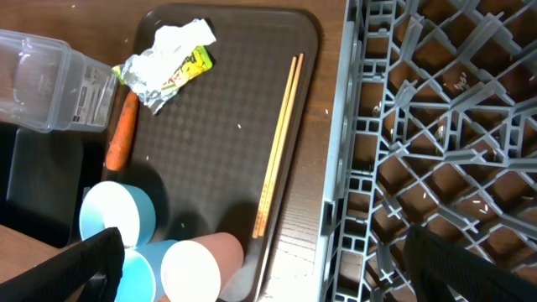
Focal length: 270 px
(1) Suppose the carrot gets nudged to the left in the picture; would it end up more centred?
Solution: no
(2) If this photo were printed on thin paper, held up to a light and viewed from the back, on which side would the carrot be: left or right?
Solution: right
